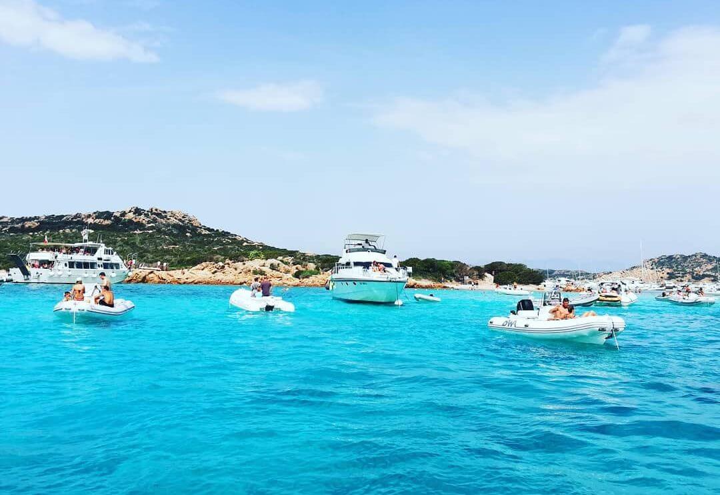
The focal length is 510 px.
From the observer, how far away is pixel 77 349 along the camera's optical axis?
17.0 metres

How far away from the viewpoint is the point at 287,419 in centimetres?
941

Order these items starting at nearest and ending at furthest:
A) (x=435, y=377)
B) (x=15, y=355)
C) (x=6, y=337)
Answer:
(x=435, y=377) → (x=15, y=355) → (x=6, y=337)

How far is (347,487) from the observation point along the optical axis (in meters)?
6.52

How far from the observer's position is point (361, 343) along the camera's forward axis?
1975 cm

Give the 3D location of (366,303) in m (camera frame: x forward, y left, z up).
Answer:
(42.09, -0.53, -4.68)

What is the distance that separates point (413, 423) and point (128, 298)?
40.3 m

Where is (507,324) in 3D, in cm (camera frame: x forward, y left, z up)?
(2248, -655, -341)

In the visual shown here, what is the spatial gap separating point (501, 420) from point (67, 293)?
21.2 meters

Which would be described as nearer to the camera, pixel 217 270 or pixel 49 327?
pixel 49 327

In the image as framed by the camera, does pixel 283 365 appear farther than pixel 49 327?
No

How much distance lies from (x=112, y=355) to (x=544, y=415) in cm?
1278

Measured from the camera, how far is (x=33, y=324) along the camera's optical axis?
24.2 metres

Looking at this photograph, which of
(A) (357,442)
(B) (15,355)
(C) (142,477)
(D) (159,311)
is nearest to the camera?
(C) (142,477)

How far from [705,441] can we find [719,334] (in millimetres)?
20920

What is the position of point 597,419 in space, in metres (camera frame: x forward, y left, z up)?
(9.64, -4.50, -3.28)

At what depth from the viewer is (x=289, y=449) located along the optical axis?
7.88m

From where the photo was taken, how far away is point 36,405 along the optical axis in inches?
401

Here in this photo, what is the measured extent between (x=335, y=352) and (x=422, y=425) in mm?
8485

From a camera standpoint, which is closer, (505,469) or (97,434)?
(505,469)

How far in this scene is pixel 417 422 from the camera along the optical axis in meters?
9.24

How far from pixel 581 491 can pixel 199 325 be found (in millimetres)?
21750

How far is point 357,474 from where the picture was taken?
695cm
